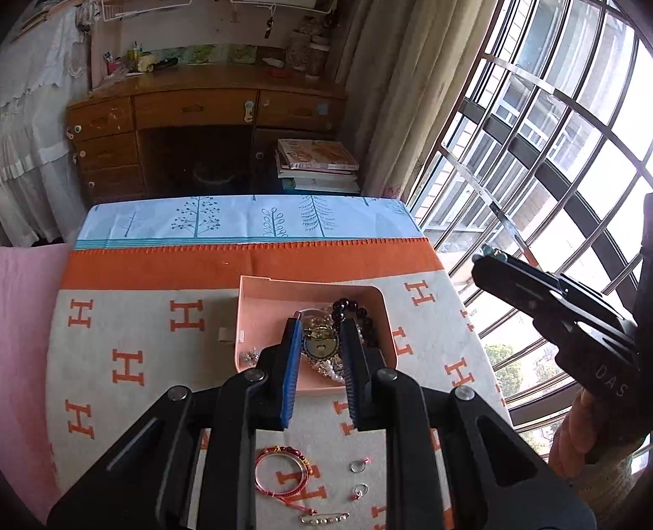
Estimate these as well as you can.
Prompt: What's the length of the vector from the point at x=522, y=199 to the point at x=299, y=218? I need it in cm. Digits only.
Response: 59

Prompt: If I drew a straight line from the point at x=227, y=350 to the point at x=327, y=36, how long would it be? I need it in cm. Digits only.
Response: 143

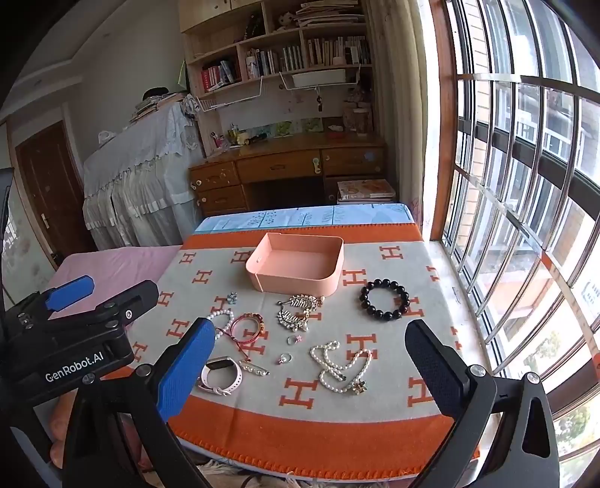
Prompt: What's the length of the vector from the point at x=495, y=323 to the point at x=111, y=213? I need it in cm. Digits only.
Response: 259

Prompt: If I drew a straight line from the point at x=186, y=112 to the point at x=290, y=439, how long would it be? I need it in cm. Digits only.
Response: 178

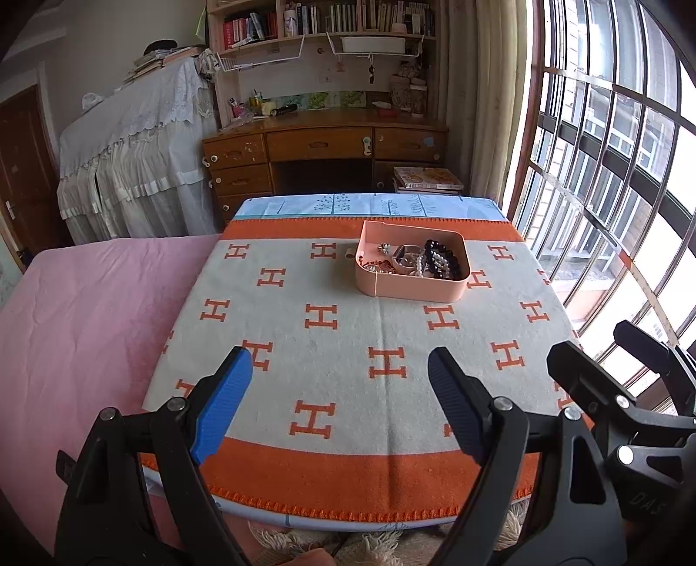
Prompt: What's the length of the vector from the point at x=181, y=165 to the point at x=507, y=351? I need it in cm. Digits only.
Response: 152

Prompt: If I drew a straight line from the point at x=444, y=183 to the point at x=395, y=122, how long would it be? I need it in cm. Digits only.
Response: 40

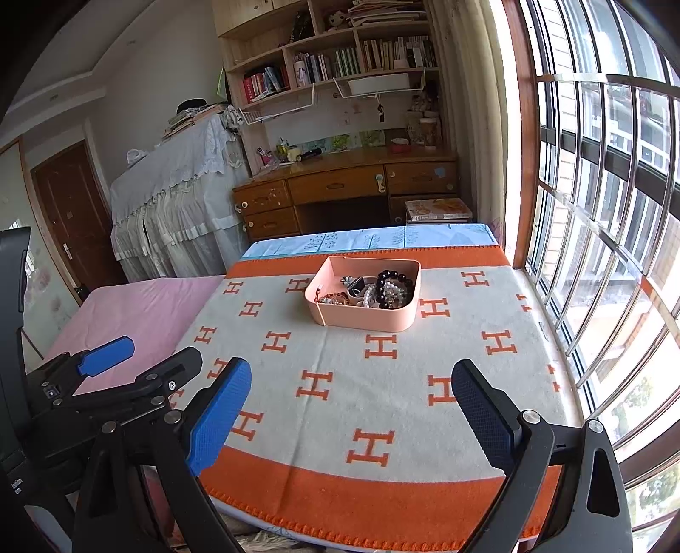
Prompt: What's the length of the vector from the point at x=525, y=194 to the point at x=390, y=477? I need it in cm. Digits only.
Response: 100

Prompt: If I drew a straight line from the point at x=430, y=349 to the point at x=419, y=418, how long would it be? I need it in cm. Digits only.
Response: 11

